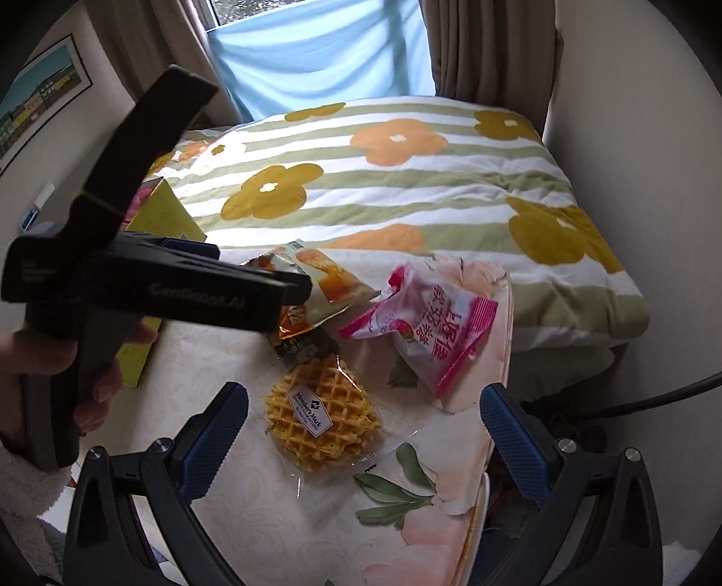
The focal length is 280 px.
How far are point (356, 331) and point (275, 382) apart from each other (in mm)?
93

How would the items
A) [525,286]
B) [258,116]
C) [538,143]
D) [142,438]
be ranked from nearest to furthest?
[142,438]
[525,286]
[538,143]
[258,116]

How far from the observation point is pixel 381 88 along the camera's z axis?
1032 mm

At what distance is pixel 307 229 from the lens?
58.2cm

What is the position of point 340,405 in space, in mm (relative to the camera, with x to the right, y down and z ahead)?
(-15, 73, 193)

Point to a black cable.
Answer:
(668,397)

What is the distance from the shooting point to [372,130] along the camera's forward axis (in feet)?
2.49

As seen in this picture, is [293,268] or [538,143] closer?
[293,268]

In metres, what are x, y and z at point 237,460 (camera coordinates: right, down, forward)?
(-0.112, 0.139, 0.204)

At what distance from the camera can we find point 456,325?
219 mm

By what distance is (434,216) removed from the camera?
1.613ft

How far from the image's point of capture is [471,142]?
664mm

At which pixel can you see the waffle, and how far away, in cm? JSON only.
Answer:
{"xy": [322, 413], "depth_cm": 19.1}

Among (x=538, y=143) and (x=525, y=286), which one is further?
(x=538, y=143)

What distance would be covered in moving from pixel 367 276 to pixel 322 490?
0.665 feet

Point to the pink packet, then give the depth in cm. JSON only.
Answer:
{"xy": [428, 325], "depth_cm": 20.7}

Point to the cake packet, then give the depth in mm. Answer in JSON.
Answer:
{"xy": [325, 275], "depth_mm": 224}

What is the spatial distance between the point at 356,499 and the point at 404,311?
0.497 feet

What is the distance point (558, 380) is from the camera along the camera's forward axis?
439 mm

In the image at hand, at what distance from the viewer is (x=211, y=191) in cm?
76.1

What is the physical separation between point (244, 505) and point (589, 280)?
540mm
